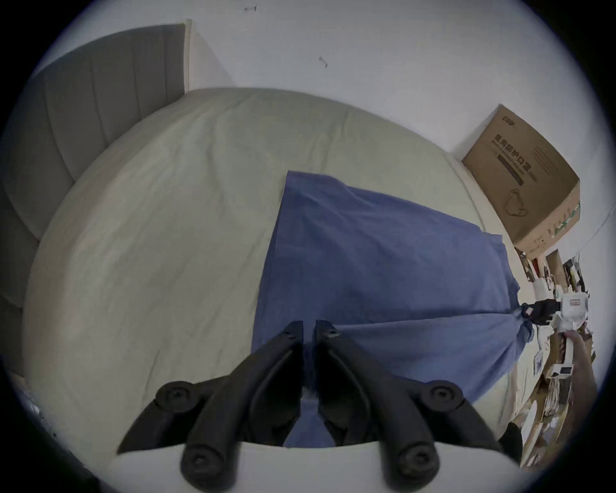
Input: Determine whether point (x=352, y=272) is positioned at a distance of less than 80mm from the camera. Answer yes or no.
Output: no
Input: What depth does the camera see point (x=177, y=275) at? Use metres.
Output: about 0.146m
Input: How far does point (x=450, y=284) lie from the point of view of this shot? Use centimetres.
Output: about 21.3cm
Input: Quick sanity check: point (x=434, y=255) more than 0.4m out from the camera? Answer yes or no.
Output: no
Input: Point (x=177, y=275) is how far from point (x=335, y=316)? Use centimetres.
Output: about 15.9cm
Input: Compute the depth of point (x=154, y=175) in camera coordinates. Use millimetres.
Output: about 204mm
